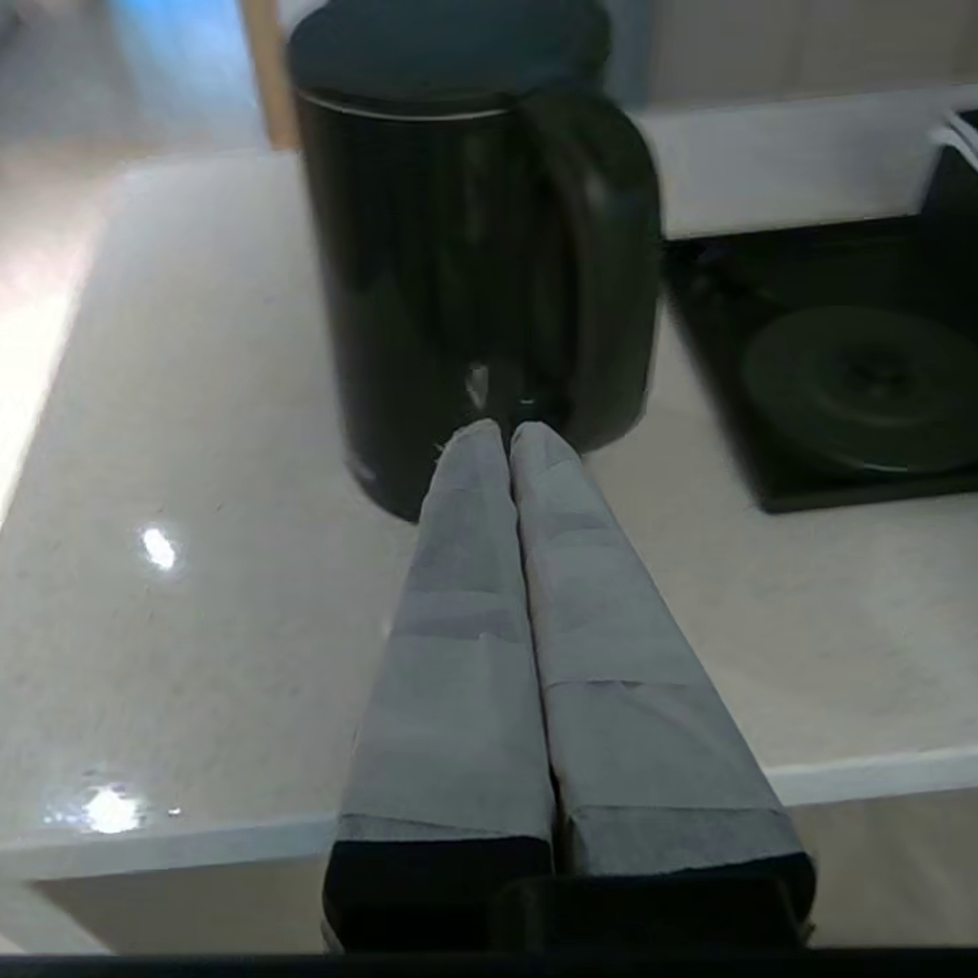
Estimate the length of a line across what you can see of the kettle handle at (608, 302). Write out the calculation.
True size ≈ 13.1 cm
Edges: (581, 87), (625, 431)
Size in pixels = sqrt((625 - 581)^2 + (431 - 87)^2) = 347 px
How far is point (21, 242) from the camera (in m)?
2.668
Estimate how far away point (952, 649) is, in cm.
39.9
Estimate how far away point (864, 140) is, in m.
0.721
